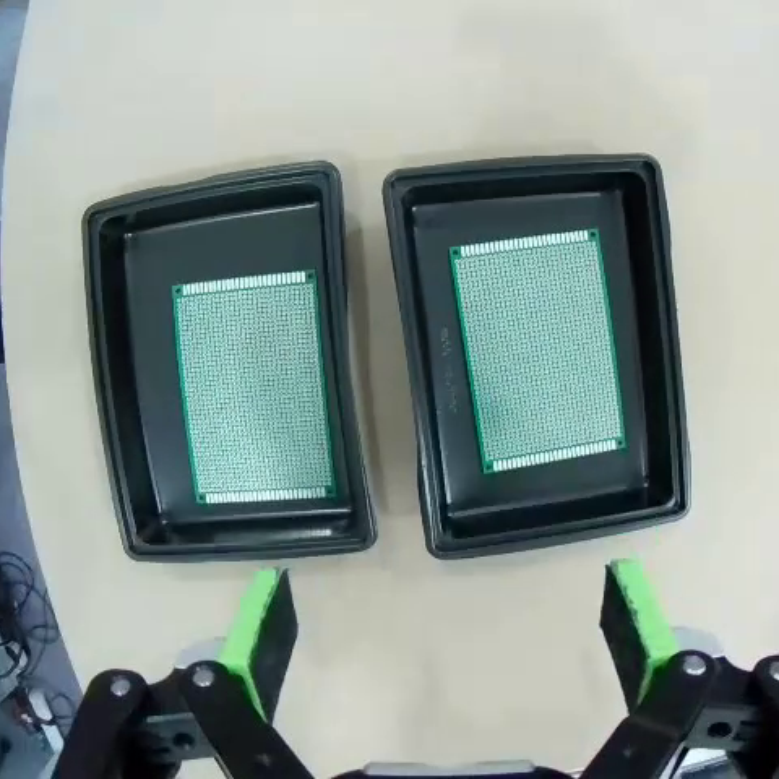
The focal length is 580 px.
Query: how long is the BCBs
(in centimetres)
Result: Probably 11.9 cm.
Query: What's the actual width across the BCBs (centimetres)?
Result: Approximately 7.9 cm.
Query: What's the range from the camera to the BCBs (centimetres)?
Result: 30.2 cm from the camera.
